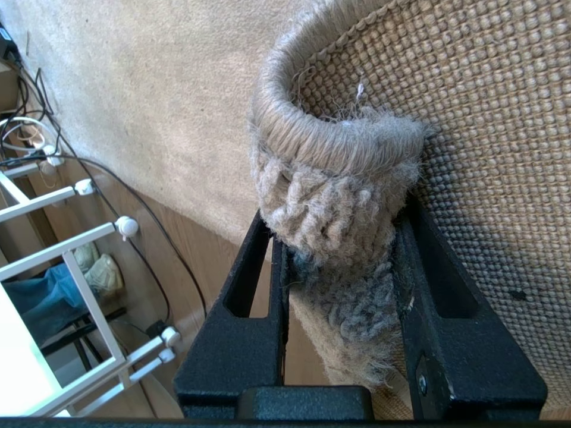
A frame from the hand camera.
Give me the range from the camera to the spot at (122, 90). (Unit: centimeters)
69.6 centimeters
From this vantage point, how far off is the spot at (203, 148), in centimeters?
56.6 centimeters
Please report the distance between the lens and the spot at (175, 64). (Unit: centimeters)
52.8 centimeters
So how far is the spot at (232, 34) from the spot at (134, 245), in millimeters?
784 millimeters
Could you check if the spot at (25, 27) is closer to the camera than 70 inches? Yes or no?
Yes
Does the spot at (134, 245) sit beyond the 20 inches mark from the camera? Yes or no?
Yes
